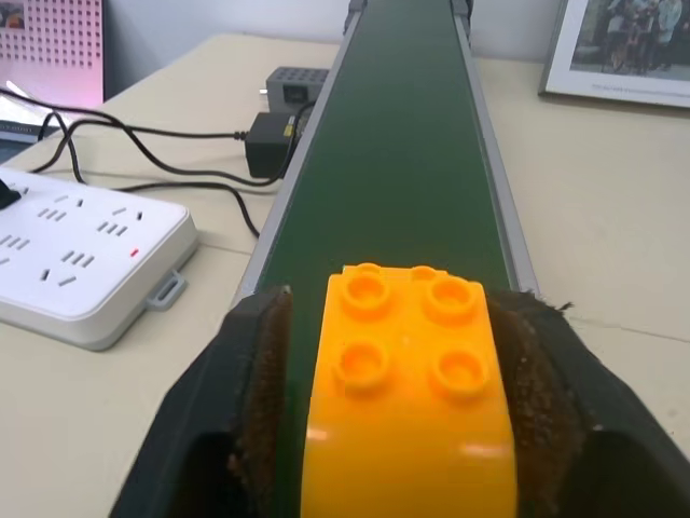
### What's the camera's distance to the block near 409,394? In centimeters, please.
It's about 7.3 cm away.

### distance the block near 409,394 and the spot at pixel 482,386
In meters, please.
Straight line: 0.012 m.

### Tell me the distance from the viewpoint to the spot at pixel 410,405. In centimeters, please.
7.2 cm or so.

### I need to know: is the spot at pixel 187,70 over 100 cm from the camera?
No

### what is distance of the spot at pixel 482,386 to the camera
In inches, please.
Looks like 2.8 in.

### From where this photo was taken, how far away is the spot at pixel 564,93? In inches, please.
That's 16.4 in.

